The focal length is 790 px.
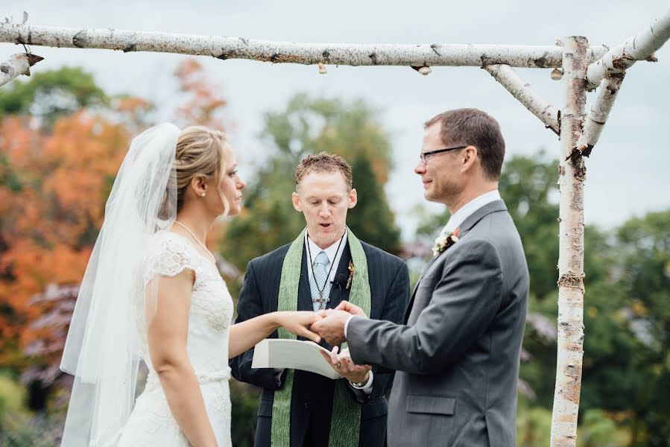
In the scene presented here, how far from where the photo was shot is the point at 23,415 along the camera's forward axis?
1547 cm

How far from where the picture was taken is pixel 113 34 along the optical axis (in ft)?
14.7

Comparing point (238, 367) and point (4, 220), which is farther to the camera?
point (4, 220)

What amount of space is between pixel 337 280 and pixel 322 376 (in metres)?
0.55

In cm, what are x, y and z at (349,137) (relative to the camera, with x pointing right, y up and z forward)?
(48, 277, 2534)

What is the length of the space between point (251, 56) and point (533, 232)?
17163 millimetres

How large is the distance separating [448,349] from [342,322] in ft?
2.02

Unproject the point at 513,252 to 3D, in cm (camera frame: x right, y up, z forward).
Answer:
(74, -12, 327)

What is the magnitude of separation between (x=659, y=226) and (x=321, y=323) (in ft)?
72.7

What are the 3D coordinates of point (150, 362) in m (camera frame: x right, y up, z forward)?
(-0.79, -0.59, 3.37)

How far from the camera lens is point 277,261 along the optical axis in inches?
183

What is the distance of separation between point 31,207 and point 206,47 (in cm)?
1812

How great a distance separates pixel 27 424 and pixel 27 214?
10366 mm

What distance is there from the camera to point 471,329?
313cm

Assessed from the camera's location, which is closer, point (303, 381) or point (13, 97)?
point (303, 381)

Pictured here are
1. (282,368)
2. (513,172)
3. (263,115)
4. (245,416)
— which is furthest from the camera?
(263,115)

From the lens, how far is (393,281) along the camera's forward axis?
4598mm

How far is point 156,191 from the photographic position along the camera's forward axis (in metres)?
3.40

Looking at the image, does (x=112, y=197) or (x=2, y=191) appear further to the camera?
(x=2, y=191)

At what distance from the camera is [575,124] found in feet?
13.6

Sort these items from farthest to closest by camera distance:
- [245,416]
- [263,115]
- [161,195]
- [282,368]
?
[263,115] > [245,416] > [282,368] > [161,195]

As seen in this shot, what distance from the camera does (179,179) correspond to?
343 centimetres

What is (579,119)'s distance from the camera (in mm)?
4168
